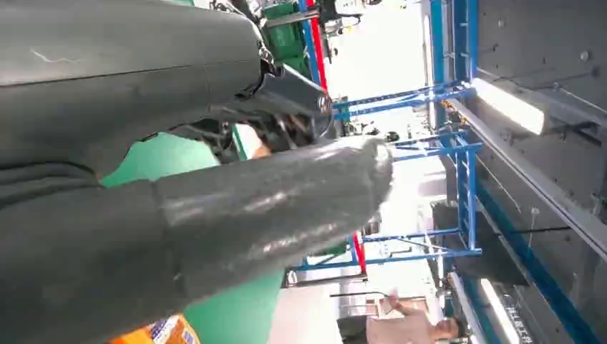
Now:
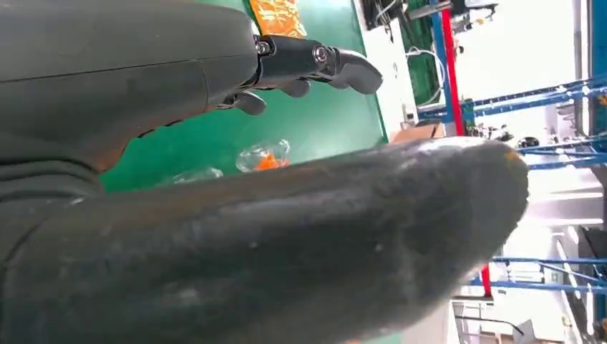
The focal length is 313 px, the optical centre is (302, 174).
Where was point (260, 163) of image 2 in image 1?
hidden
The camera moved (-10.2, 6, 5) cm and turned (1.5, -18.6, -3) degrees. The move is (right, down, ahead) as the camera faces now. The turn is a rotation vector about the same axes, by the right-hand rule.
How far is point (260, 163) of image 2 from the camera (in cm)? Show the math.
Match in image 1: hidden, so can't triangulate
Depth by eye ≈ 35.7 cm
